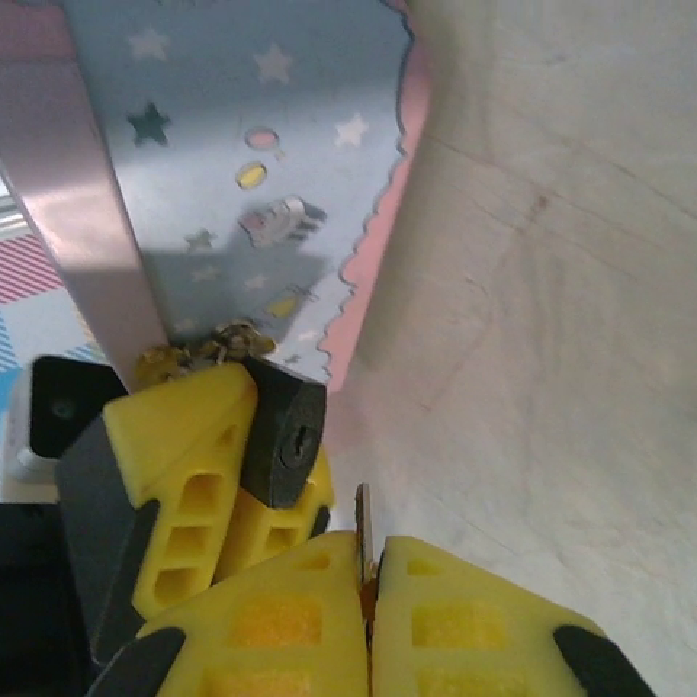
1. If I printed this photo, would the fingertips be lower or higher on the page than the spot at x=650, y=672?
higher
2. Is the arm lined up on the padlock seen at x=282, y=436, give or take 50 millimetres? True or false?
true
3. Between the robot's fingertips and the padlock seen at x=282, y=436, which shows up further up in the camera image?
the padlock seen at x=282, y=436
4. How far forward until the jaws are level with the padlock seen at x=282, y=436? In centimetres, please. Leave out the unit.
4.2
